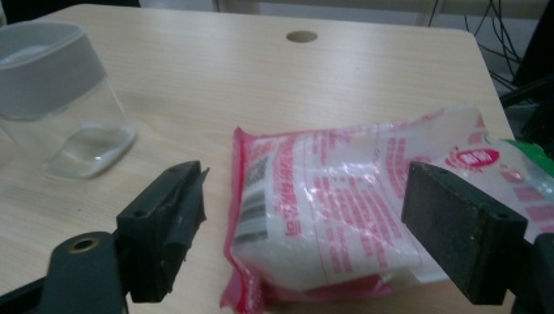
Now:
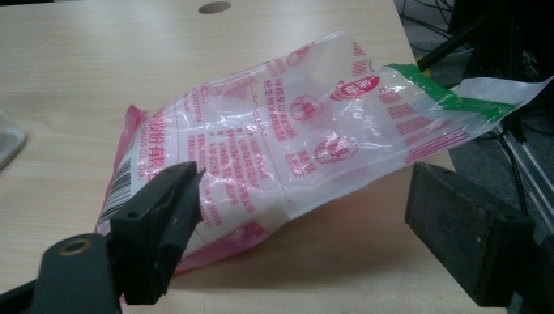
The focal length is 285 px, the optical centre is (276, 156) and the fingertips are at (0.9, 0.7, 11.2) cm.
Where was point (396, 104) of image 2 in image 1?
[521, 185]
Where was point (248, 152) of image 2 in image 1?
[375, 206]
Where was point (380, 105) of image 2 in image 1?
[505, 183]
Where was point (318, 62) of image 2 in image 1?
[439, 128]
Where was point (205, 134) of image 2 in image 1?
[329, 178]
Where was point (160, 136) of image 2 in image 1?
[289, 173]
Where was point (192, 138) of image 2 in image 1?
[318, 179]
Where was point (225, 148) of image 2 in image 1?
[351, 196]
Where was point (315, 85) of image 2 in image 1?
[433, 148]
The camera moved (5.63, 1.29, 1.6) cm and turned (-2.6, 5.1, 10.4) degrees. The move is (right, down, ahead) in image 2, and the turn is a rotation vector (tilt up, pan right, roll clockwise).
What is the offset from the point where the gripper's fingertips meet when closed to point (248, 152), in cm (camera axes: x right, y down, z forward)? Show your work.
Same point in image 1: (375, 206)
Lens distortion: small
Without the rotation = (375, 206) rotated by (2.6, -5.1, -10.4) degrees = (353, 176)
Shift in x = 353 − 248 = 105 px
Pixels from centre = 353 − 276 = 77 px
Depth = (focal length × move right − pixels from centre × move ahead) / shift = (285 × 5.63 − 77 × 1.6) / 105 = (1604.55 − 123.2) / 105 = 1481.35 / 105 = 14.1 cm
Right of the camera = (x − centre x) × depth / focal length = (248 − 276) × 14.1 / 285 = -1.4 cm
Down from the camera = (y − centre y) × depth / focal length = (152 − 156) × 14.1 / 285 = -0.2 cm
From the fingertips = (right, down, depth) − fingertips = (-1.4, -0.2, 14.1) − (0.9, 0.7, 11.2) = (-2.3, -0.9, 2.9) cm
Would closing now pinch that exact spot? no
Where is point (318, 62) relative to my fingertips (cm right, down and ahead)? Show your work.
Same point in image 1: (439, 128)
Lens distortion: small
Without the rotation = (439, 128) rotated by (2.6, -5.1, -10.4) degrees = (400, 91)
Shift in x = 400 − 318 = 82 px
Pixels from centre = 400 − 276 = 124 px
Depth = (focal length × move right − pixels from centre × move ahead) / shift = (285 × 5.63 − 124 × 1.6) / 82 = (1604.55 − 198.4) / 82 = 1406.15 / 82 = 17.1 cm
Right of the camera = (x − centre x) × depth / focal length = (318 − 276) × 17.1 / 285 = 2.5 cm
Down from the camera = (y − centre y) × depth / focal length = (62 − 156) × 17.1 / 285 = -5.6 cm
From the fingertips = (right, down, depth) − fingertips = (2.5, -5.6, 17.1) − (0.9, 0.7, 11.2) = (1.6, -6.3, 5.9) cm
Would closing now pinch that exact spot? no
